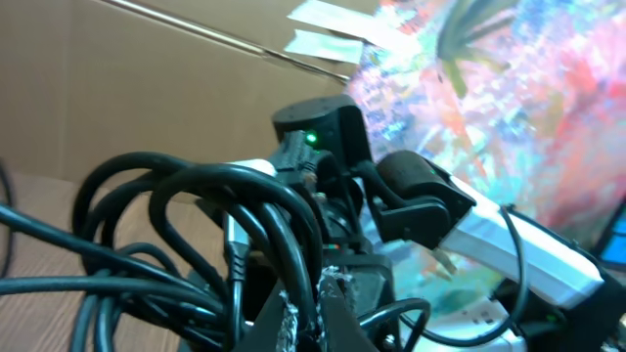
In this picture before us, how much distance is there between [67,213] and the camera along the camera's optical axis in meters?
0.673

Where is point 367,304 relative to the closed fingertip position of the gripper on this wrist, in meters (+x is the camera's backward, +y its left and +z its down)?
(-0.063, -0.028, 0.030)

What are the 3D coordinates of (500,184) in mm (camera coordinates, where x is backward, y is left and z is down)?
(-1064, -627, 26)

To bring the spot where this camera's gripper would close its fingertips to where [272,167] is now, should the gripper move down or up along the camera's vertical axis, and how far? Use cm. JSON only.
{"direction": "up", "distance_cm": 3.8}

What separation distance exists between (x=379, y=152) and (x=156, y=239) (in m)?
0.617

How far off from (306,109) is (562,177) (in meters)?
1.226

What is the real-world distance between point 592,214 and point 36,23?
1799 millimetres

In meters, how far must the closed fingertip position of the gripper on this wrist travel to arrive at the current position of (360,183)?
0.186

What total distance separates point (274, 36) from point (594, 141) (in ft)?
3.636

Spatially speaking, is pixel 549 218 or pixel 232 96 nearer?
pixel 232 96

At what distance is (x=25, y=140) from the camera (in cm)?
71.0

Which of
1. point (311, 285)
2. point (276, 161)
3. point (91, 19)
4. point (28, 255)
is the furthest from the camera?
point (91, 19)

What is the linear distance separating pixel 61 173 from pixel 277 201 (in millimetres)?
896

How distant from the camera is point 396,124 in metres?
0.887

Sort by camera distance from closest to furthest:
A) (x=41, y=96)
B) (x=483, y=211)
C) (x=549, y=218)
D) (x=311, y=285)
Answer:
(x=311, y=285), (x=483, y=211), (x=41, y=96), (x=549, y=218)

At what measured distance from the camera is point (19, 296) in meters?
0.490

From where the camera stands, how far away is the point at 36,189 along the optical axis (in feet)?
2.313

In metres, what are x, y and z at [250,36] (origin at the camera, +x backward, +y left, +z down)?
(-0.700, 0.139, -0.309)

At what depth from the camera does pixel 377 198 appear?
0.854 ft

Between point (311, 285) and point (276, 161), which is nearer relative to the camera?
point (311, 285)

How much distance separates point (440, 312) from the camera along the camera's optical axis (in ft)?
4.379

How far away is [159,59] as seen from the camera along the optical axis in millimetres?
686

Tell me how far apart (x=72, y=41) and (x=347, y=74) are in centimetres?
59.2

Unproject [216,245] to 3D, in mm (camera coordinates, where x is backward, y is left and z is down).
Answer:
(-752, 230, 164)

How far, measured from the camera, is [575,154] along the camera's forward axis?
1070 millimetres

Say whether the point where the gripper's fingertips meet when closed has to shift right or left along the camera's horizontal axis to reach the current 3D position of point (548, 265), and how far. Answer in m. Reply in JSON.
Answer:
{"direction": "right", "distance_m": 0.228}

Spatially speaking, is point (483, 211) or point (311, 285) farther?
point (483, 211)
